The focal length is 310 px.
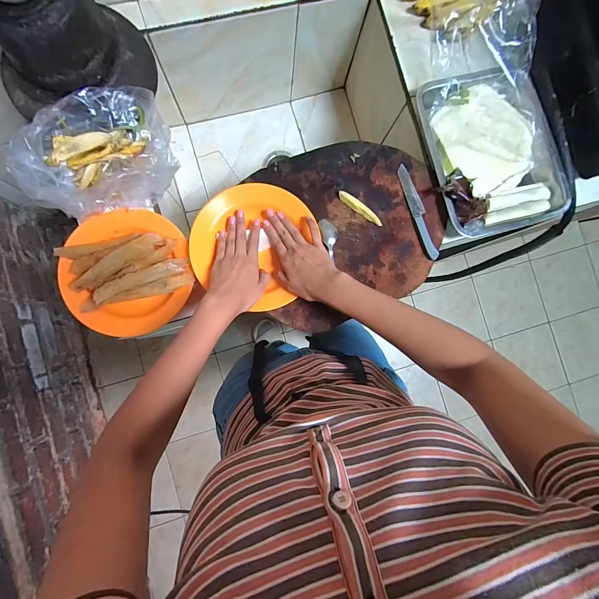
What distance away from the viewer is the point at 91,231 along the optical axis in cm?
53.1

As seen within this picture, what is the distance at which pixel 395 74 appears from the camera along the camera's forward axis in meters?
0.641

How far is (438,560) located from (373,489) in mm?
49

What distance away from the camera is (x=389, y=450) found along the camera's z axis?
0.734 ft

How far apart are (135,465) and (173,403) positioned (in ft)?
0.234

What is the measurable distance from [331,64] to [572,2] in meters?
0.473

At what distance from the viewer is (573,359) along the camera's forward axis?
56.24 inches

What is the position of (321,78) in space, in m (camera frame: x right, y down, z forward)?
(0.058, -0.589, 0.839)

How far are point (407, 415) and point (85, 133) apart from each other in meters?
0.642

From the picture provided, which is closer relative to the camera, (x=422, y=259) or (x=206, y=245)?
(x=206, y=245)

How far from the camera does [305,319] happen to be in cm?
54.9

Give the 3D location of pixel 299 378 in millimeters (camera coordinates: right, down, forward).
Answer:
(0, 106, 422)

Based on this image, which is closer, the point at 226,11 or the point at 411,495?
the point at 411,495

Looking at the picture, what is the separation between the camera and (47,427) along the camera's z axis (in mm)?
951

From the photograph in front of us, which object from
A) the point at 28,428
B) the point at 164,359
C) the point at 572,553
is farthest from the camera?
the point at 28,428

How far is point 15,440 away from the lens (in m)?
0.834

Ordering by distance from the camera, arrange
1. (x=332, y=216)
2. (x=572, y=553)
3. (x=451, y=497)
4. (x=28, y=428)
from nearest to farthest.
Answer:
(x=572, y=553) < (x=451, y=497) < (x=332, y=216) < (x=28, y=428)

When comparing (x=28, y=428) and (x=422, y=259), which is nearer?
(x=422, y=259)

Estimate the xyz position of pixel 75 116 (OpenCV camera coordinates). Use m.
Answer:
(-0.366, -0.299, 0.514)

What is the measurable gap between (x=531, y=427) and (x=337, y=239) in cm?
38.6

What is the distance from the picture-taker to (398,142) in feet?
2.325

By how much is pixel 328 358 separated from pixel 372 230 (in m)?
0.261

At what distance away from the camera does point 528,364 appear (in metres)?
1.435
